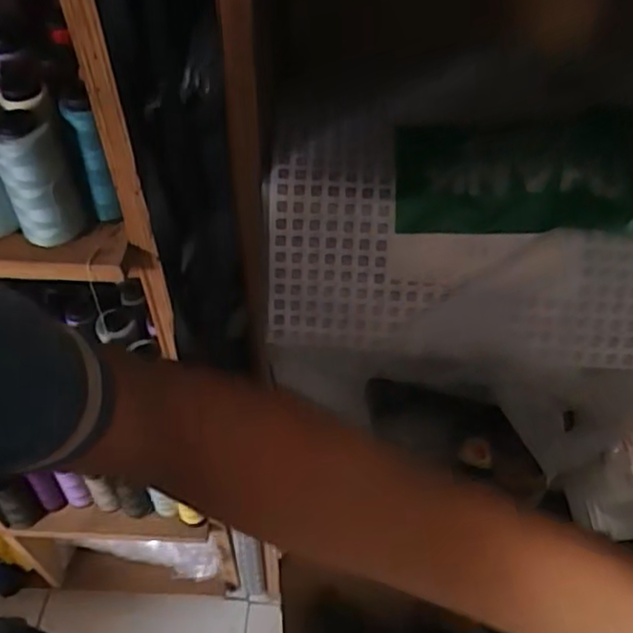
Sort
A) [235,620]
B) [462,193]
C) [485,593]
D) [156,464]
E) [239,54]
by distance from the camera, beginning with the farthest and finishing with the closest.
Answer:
1. [235,620]
2. [462,193]
3. [239,54]
4. [156,464]
5. [485,593]

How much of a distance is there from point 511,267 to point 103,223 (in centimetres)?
34.2

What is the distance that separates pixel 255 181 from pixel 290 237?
0.06 m

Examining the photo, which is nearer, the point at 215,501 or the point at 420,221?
the point at 215,501

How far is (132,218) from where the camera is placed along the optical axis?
54.4 centimetres

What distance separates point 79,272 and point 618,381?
17.37 inches

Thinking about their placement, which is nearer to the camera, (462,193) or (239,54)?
(239,54)

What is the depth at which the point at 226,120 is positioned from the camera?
0.47 m

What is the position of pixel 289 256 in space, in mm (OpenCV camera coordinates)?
(-21, -46, 508)

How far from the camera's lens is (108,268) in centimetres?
55.4

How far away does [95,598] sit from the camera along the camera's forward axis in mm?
1272

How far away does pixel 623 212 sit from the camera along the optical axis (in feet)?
1.60

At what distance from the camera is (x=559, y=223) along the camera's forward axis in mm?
487

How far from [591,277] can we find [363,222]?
0.570ft

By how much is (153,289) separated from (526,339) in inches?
13.04

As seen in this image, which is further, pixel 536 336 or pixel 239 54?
pixel 536 336

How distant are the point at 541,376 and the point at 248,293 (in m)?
0.27

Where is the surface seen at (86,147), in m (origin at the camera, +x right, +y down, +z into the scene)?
(-0.180, -0.132, 0.516)

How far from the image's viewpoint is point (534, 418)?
54.1cm

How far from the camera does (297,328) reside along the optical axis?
528 millimetres

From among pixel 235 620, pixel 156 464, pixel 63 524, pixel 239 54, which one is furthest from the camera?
pixel 235 620

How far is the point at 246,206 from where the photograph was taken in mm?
546

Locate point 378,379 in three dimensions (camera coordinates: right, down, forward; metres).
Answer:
(0.047, 0.048, 0.514)
